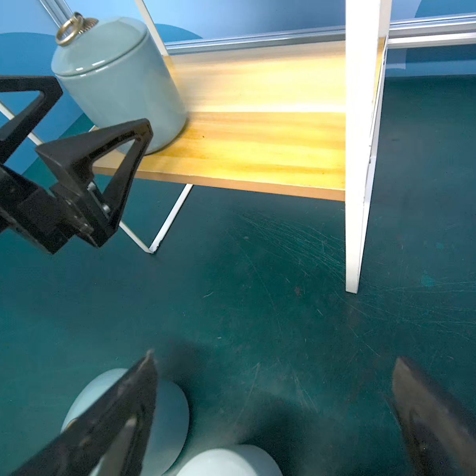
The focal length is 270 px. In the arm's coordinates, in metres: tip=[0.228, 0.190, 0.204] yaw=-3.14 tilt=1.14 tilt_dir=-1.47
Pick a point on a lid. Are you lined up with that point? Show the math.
Lid: pixel (101, 42)
Going straight down, the gripper lands at: (315, 426)
Offset right in the image ≈ -0.116 m
Offset up in the image ≈ 0.198 m
Image right, in the arm's axes = (cos(yaw), sin(yaw)) = (cos(-3.14), sin(-3.14)) = (-1.000, -0.002)
Image up, in the arm's axes = (-sin(yaw), cos(yaw)) = (0.002, -1.000)
Move = offset right · image right + offset up · image up = -0.116 · (-1.000, -0.002) + 0.198 · (0.002, -1.000) = (0.116, -0.198) m
Goal = tip + move = (0.228, 0.190) + (0.116, -0.198) = (0.344, -0.008) m
Length of the move = √(0.116² + (-0.198)²) = 0.229 m
Lined up (within 0.02 m)? 0.229 ≥ 0.02, so no
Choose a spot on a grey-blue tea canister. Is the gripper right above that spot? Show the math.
Grey-blue tea canister: pixel (109, 68)
Going straight down, the gripper lands at: (315, 426)
Offset right in the image ≈ -0.111 m
Offset up in the image ≈ 0.183 m
Image right, in the arm's axes = (cos(yaw), sin(yaw)) = (cos(-3.14), sin(-3.14)) = (-1.000, -0.002)
Image up, in the arm's axes = (-sin(yaw), cos(yaw)) = (0.002, -1.000)
Move = offset right · image right + offset up · image up = -0.111 · (-1.000, -0.002) + 0.183 · (0.002, -1.000) = (0.111, -0.183) m
Goal = tip + move = (0.228, 0.190) + (0.111, -0.183) = (0.339, 0.007) m
Length of the move = √(0.111² + (-0.183)²) = 0.214 m
Lined up (within 0.02 m)? 0.214 ≥ 0.02, so no
